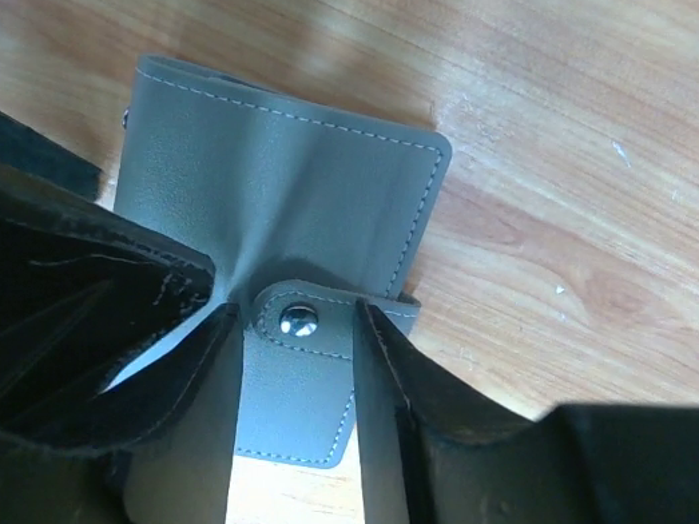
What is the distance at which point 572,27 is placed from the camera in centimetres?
13.6

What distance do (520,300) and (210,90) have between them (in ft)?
0.33

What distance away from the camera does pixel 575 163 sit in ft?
0.49

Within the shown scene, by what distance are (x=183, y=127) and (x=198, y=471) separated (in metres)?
0.08

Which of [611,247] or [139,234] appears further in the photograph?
[611,247]

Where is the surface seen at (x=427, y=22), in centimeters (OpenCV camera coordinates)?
(1.8, -5.6, 13.4)

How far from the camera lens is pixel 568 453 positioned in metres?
0.04

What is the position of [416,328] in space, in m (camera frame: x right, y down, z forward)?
(0.019, 0.019, 0.171)

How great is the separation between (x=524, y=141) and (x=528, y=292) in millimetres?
43

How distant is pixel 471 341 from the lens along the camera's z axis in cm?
17.3

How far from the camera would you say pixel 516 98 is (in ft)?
0.47

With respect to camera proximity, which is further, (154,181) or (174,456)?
(154,181)

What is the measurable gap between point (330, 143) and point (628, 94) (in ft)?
0.24

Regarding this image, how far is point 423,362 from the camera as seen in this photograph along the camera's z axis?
0.338 feet

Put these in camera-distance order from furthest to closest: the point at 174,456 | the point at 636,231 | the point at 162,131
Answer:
the point at 636,231
the point at 162,131
the point at 174,456

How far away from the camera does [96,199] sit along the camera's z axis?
14.8cm

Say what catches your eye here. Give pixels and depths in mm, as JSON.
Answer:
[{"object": "strap", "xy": [322, 330], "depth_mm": 154}]

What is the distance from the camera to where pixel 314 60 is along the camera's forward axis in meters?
0.14
